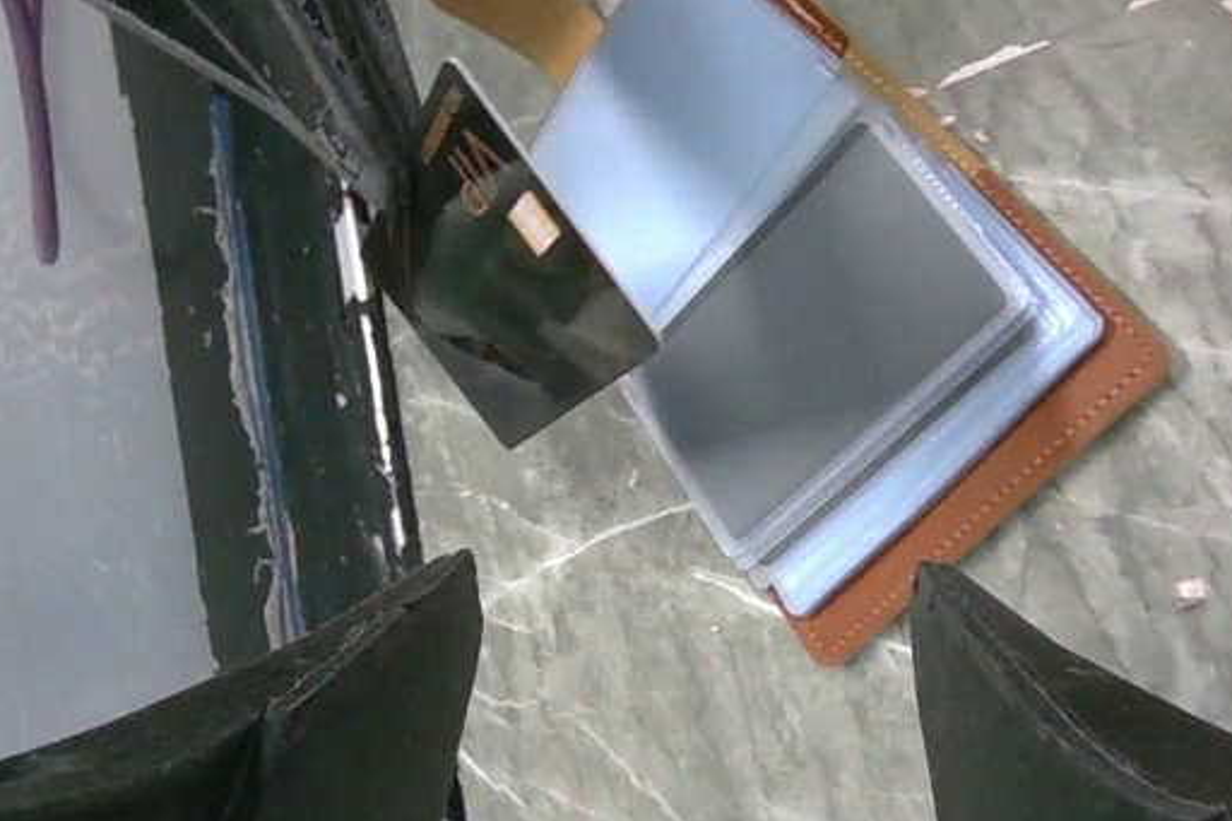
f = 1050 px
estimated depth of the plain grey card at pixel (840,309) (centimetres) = 23
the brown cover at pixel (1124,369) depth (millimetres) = 204
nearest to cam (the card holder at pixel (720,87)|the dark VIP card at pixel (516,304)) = dark VIP card
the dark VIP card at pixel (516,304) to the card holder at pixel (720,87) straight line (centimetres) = 10
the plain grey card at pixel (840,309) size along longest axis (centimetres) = 9
